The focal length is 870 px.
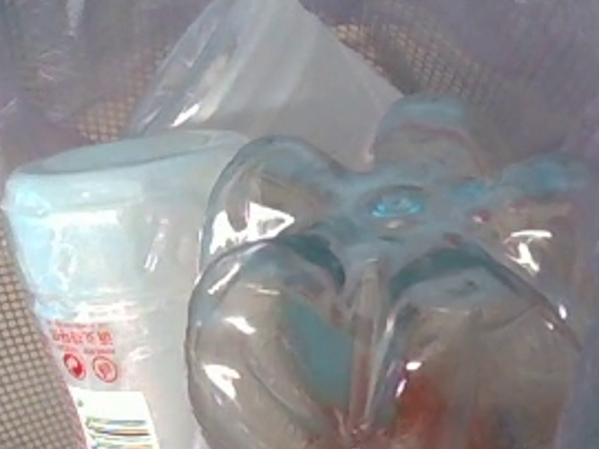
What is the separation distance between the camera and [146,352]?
0.573ft

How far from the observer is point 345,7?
0.235 m

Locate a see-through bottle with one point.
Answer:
(383, 352)

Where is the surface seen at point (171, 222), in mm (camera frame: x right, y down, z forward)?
(-25, 0, 175)

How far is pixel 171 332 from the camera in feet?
0.572

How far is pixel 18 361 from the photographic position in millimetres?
267

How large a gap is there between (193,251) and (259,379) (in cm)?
5.4

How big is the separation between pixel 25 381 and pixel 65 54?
9.8 centimetres

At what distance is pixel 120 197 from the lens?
0.570 ft

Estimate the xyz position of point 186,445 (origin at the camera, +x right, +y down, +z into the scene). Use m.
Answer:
(-0.023, 0.046, 0.177)

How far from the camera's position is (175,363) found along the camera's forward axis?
6.88 inches

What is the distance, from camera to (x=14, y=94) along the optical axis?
0.875 feet

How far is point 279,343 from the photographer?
0.409 feet
